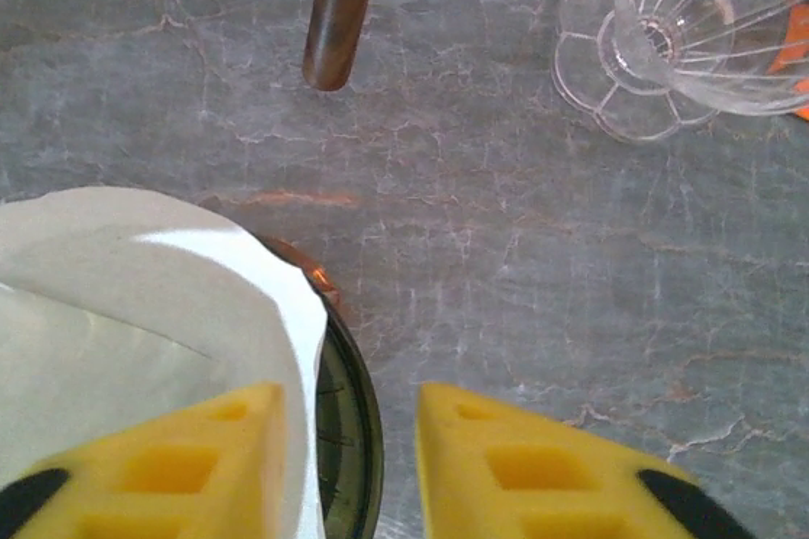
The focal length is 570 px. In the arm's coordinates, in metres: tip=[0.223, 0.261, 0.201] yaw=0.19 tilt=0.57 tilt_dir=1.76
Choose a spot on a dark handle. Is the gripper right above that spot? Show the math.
Dark handle: at (338, 13)
Going straight down, the gripper lands at: (351, 312)
Offset right in the picture ≈ -0.004 m
Offset up in the picture ≈ 0.120 m
Picture right, in the arm's axes = (cos(yaw), sin(yaw)) = (cos(0.19), sin(0.19)) = (0.982, 0.189)
Picture up, in the arm's axes = (-sin(yaw), cos(yaw)) = (-0.189, 0.982)
Move = offset right * picture right + offset up * picture up = -0.004 * (0.982, 0.189) + 0.120 * (-0.189, 0.982) = (-0.027, 0.117) m
New position = tip + move = (0.223, 0.261) + (-0.027, 0.117) = (0.196, 0.378) m
Distance to move = sqrt((-0.027)^2 + 0.117^2) = 0.120 m
Lined up (within 0.02 m)? 0.120 >= 0.02, so no
